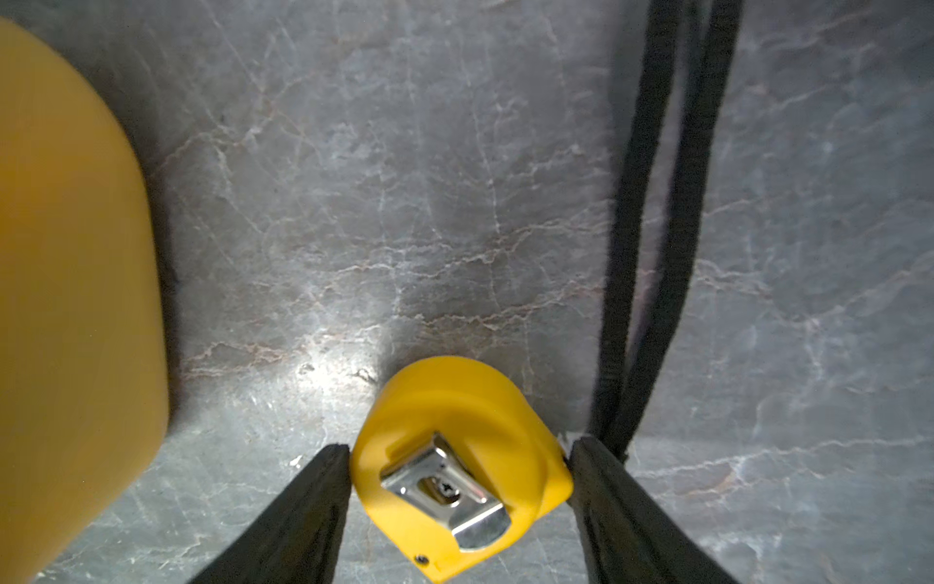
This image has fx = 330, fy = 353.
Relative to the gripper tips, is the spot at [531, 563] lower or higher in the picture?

Lower.

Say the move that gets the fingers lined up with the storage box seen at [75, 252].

Left 92 millimeters, then up 59 millimeters.

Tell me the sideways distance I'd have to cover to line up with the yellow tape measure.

Left 2 millimeters.

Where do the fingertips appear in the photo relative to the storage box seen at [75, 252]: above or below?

Below.

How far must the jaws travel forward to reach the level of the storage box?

9 millimeters.

